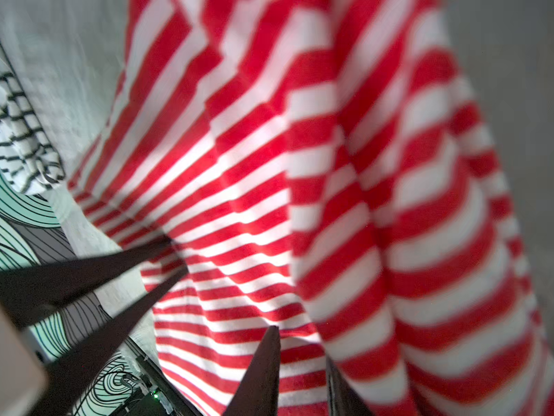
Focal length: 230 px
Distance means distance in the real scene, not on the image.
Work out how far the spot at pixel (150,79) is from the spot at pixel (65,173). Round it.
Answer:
11 inches
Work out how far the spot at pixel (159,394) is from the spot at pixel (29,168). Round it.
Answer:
14 inches
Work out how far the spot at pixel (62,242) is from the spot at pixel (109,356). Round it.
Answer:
22 inches
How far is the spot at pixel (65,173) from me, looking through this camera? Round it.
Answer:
12 inches
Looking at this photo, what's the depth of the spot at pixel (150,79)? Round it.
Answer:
4 inches
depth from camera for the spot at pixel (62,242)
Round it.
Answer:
21 inches
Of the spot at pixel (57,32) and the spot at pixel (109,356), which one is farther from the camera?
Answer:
the spot at pixel (57,32)
